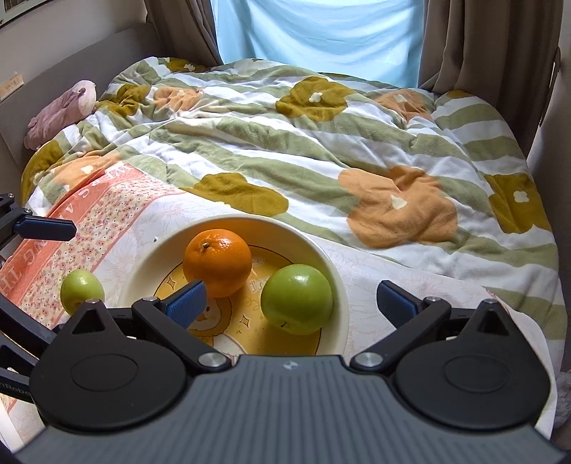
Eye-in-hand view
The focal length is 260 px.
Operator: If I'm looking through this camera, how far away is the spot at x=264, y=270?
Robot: Depth: 252 mm.
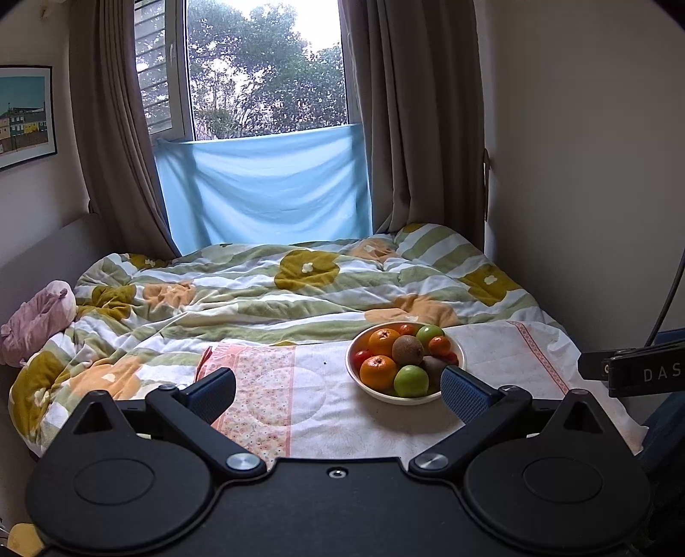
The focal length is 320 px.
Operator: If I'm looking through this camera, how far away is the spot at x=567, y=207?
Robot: Depth: 928 mm.
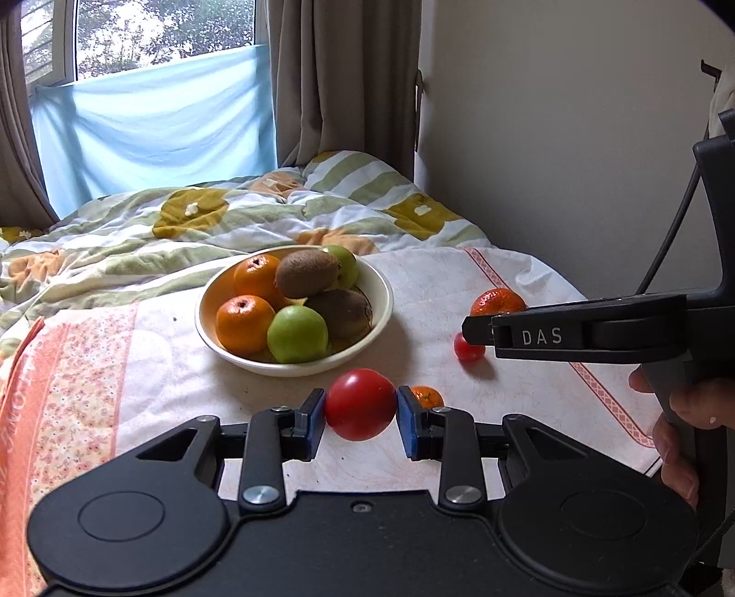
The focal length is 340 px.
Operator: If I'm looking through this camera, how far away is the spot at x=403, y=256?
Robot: Depth: 476 mm.
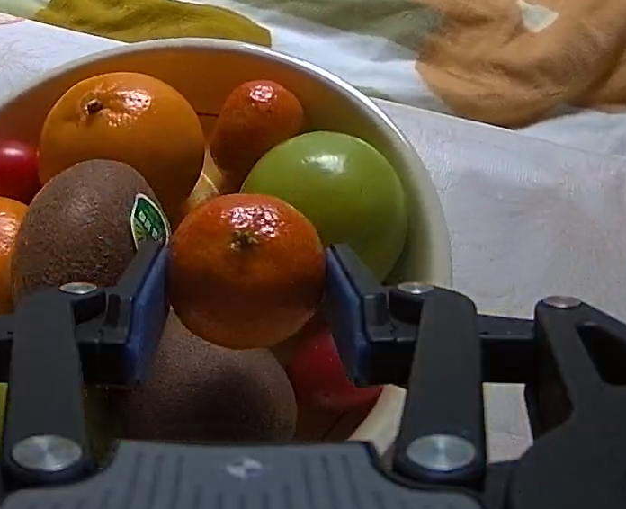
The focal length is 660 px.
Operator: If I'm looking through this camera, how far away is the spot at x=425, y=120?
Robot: Depth: 297 mm.
